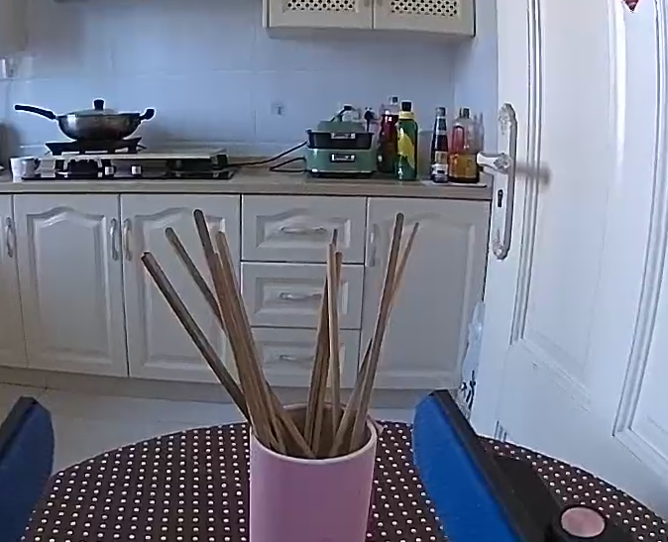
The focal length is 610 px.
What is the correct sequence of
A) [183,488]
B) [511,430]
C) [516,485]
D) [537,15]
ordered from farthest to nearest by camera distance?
1. [511,430]
2. [537,15]
3. [183,488]
4. [516,485]

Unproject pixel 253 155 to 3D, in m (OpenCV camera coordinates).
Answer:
(-0.310, -0.453, 2.358)

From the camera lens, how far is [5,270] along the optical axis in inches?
75.90

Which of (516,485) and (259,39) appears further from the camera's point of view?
(259,39)

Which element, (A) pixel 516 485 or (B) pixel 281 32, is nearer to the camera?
(A) pixel 516 485

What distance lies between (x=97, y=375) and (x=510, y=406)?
157.8cm

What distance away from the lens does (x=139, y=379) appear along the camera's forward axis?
205.2 centimetres

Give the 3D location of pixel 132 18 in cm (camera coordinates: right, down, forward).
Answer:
(-77.6, -100.8, 219.8)

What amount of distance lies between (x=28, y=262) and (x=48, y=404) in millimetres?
506

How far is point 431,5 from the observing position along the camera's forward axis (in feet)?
6.542

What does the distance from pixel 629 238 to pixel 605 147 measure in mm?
118

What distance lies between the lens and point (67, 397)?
78.38 inches

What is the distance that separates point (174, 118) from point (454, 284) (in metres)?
1.242

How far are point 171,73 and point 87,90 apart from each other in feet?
1.179

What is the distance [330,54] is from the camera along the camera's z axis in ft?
7.428

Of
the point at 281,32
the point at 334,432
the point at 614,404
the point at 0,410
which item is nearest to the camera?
the point at 334,432

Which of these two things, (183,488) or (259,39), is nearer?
(183,488)

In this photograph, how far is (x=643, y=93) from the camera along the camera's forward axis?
1.936 feet

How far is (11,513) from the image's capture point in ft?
0.280

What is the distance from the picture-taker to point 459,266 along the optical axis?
77.39 inches

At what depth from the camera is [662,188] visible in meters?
0.580

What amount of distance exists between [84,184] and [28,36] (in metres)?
0.893

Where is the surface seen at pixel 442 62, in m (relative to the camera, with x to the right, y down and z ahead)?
(0.437, -0.794, 2.264)
